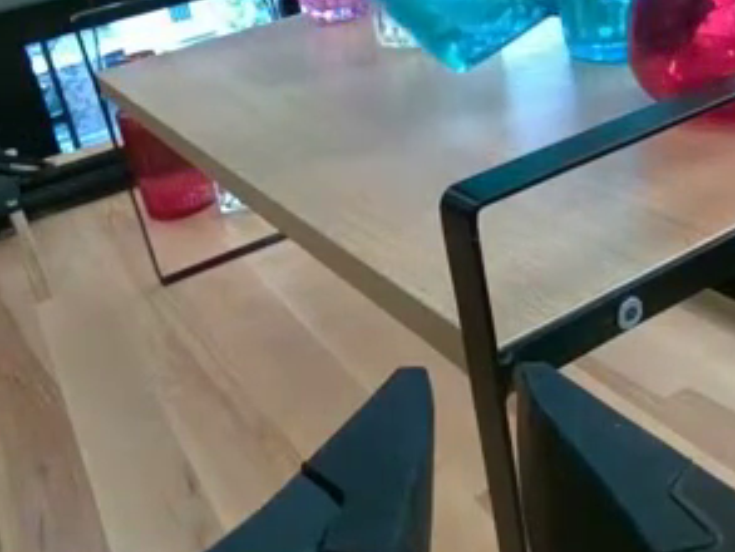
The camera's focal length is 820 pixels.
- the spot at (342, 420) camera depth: 39.3 cm
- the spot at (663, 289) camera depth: 17.8 cm
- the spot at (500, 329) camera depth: 16.9 cm
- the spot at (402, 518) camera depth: 6.6 cm
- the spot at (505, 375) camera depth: 16.4 cm
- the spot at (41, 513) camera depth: 37.3 cm
